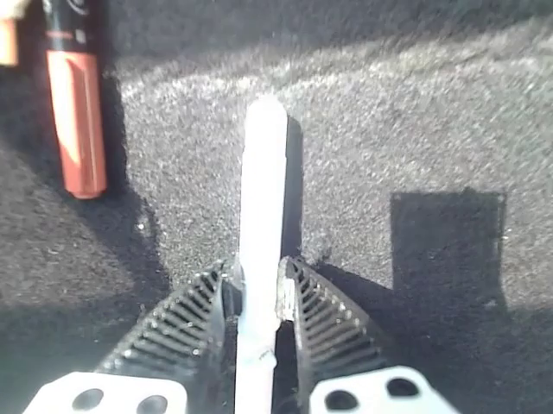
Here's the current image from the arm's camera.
the surface at (x=440, y=39) camera distance:
11.9 cm
far object the surface at (x=31, y=17) vs the surface at (x=162, y=338):
The surface at (x=31, y=17)
the surface at (x=172, y=339)-the surface at (x=18, y=162) closer to camera:
The surface at (x=172, y=339)
dist the surface at (x=162, y=338) to the surface at (x=31, y=17):
10.7 cm
the surface at (x=323, y=179) distance from lens:
13.3 cm
the surface at (x=495, y=158) z distance from camera:
12.9 cm
